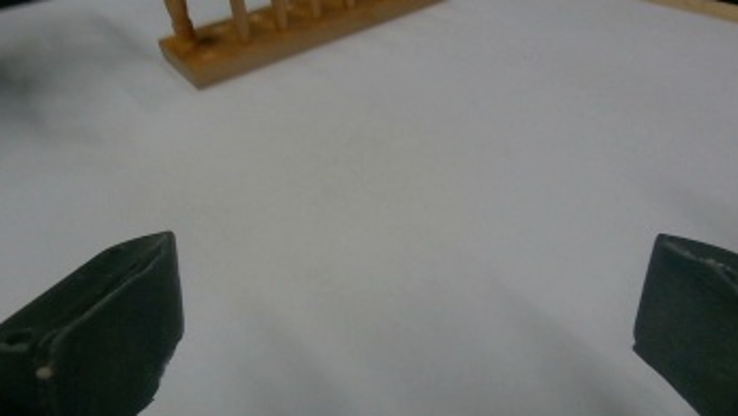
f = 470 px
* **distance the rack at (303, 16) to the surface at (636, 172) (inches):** 10
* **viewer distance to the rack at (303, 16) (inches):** 14
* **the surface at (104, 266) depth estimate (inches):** 3
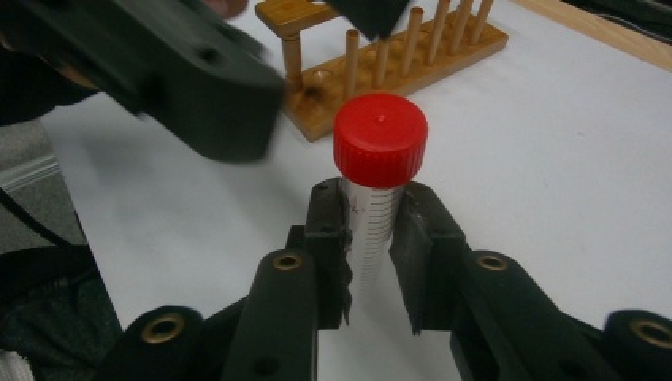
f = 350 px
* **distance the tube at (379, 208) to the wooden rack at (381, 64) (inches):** 9
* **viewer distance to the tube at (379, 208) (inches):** 3
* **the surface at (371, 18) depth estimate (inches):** 4
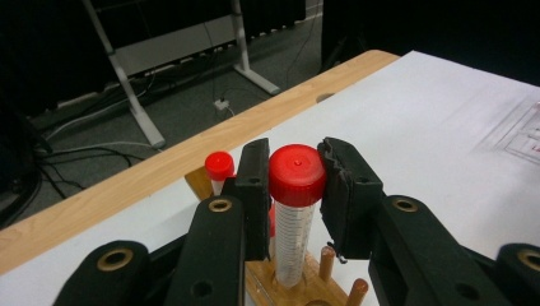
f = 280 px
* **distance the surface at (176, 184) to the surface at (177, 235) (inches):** 3
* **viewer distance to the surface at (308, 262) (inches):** 9
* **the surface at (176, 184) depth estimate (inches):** 14
